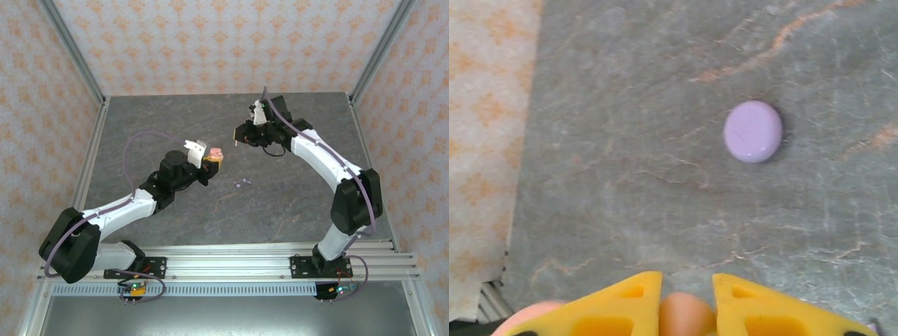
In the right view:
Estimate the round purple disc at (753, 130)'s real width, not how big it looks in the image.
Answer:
That'd be about 4.9 cm.
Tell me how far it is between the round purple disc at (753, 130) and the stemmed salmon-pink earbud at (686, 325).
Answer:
Around 22.2 cm.
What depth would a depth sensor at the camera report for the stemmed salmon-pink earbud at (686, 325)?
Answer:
Roughly 8.1 cm from the viewpoint.
